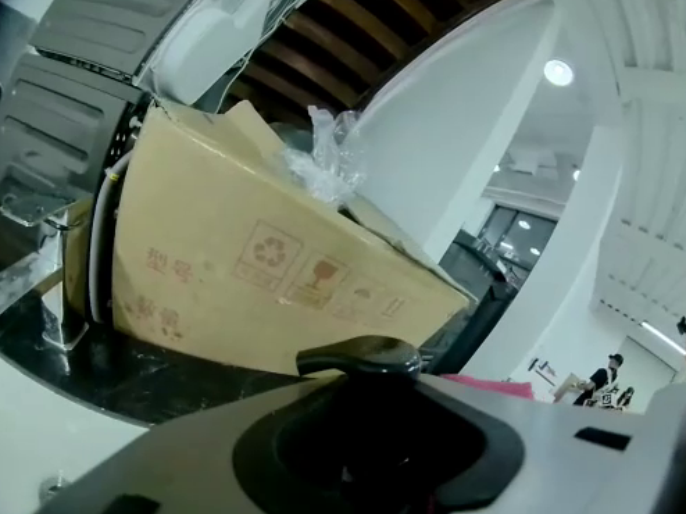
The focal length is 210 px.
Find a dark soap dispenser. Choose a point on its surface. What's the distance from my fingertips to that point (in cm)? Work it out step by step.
Where the fingertips would meet: at (386, 371), depth ≈ 11.0 cm
Dark soap dispenser: at (358, 360), depth ≈ 9.0 cm
Ahead = object depth - fingertip depth = 9.0 - 11.0 = -2.0 cm
Right of the fingertips ≈ -1.4 cm
Down from the fingertips ≈ -1.5 cm
Straight-line distance = sqrt(ahead^2 + right^2 + down^2) = sqrt((-2.0)^2 + (-1.4)^2 + (-1.5)^2) = 2.9 cm
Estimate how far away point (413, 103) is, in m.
1.006
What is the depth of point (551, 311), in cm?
88.6
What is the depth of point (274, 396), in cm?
7.2
